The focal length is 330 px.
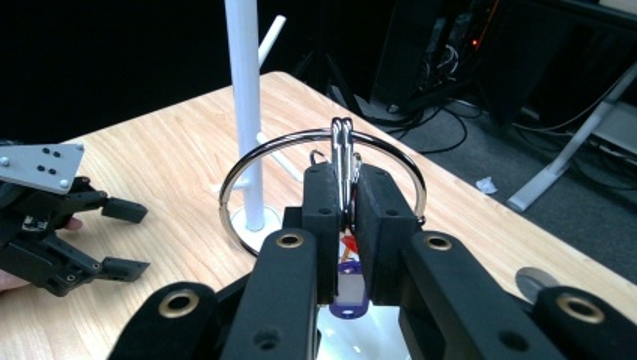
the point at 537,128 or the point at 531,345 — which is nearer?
the point at 531,345

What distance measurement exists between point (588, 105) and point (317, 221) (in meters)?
2.033

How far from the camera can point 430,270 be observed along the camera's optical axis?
0.063 metres

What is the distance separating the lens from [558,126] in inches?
63.11

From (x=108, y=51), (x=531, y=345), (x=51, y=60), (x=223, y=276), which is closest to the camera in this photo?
(x=531, y=345)

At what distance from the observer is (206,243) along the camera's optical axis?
35.2cm

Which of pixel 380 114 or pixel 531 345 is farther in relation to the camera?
pixel 380 114

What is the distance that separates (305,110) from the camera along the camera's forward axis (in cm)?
54.9

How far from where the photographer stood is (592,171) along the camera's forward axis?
1543 millimetres

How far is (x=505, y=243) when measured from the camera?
0.380 m

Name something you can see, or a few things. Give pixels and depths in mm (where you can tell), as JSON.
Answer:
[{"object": "stand post", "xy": [247, 113], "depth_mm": 250}, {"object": "key ring", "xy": [323, 143]}]

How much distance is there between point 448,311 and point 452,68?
1915 millimetres

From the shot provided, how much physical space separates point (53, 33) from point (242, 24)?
82.2 centimetres

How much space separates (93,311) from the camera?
11.55 inches

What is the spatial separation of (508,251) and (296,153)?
292 mm

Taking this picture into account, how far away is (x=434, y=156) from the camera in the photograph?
5.023 feet

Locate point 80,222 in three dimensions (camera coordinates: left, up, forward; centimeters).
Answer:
(24.4, -4.4, 33.3)

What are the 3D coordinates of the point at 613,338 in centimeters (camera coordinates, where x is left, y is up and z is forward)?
(-4.5, -2.4, 4.9)
